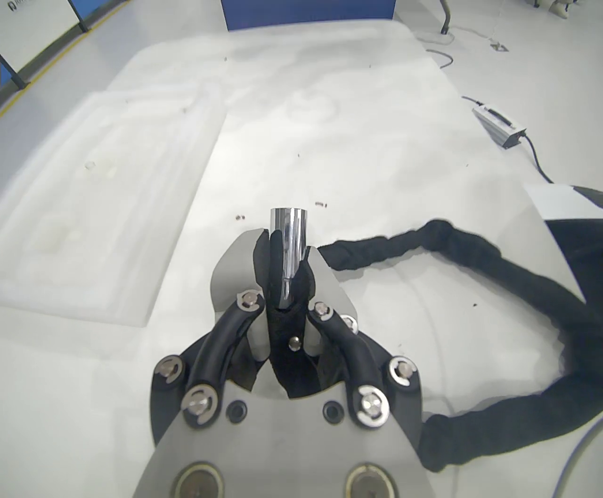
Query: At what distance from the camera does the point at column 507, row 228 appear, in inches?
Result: It's 7.6 inches away.
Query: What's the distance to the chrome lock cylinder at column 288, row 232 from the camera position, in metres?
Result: It's 0.114 metres away.
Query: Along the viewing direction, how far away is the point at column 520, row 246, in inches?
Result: About 7.2 inches.
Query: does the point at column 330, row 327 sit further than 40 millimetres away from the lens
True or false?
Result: True
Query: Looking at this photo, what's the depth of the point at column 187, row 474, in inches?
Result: Depth: 1.8 inches.
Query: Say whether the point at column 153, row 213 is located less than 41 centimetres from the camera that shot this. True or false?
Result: True
